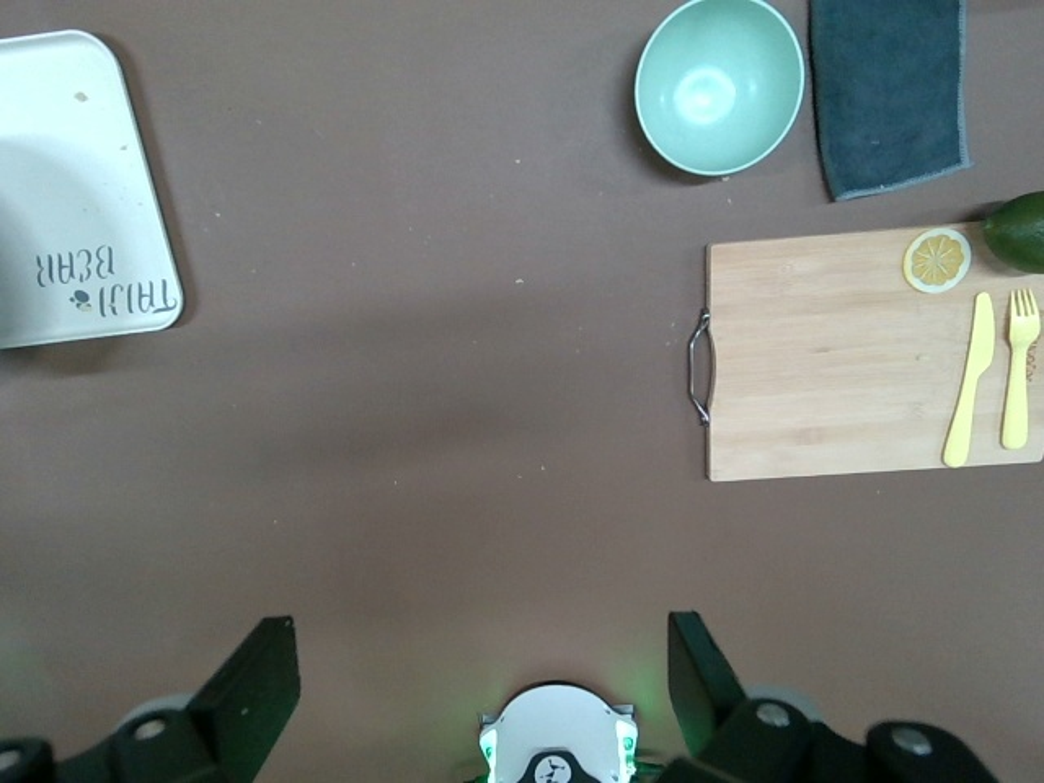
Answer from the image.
Edge to edge, the lemon slice at pixel (937, 260) spans 2.3 inches.
The image puts the plate at pixel (88, 269) at a depth of 24.1 inches.
